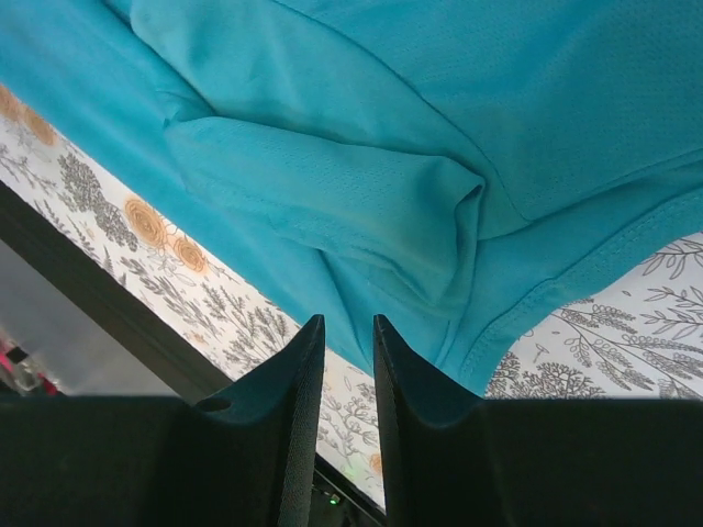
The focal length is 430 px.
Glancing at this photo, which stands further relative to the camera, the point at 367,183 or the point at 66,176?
the point at 66,176

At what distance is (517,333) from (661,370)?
56mm

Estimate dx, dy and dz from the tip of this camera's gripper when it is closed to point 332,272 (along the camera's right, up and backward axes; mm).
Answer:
(-9, 17, -78)

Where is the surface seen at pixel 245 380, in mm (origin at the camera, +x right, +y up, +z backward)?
(-22, -23, -90)

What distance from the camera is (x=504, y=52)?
13.2 centimetres

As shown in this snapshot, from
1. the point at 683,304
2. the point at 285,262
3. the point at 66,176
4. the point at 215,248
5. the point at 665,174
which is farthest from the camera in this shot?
the point at 66,176

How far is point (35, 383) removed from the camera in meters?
0.86

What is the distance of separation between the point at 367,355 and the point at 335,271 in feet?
0.17

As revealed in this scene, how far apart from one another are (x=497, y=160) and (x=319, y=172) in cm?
6.9

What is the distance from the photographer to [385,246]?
0.588 ft

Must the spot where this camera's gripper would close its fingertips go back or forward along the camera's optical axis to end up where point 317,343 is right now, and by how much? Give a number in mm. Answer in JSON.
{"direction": "back", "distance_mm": 24}

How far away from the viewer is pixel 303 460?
9.6 centimetres

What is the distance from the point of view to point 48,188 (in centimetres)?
35.8

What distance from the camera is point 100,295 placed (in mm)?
431

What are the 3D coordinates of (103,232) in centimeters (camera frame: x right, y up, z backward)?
(-20.3, 3.0, -35.0)

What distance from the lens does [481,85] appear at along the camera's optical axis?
14.0 centimetres

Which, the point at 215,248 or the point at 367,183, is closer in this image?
the point at 367,183

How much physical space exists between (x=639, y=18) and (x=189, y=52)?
0.545ft

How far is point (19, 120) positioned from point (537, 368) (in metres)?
0.39

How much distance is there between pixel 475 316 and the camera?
19.7cm

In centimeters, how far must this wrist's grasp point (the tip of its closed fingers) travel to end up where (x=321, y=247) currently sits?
6.4

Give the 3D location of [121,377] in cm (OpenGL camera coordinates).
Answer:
(-29.8, -14.1, -55.3)

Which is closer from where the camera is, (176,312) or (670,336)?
(670,336)

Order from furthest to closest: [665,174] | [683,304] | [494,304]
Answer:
[494,304], [683,304], [665,174]

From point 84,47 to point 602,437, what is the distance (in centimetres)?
28.7

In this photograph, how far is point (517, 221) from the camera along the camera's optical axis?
15.9cm

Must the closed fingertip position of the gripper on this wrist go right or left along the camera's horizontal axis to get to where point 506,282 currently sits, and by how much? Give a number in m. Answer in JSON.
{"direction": "right", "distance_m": 0.066}
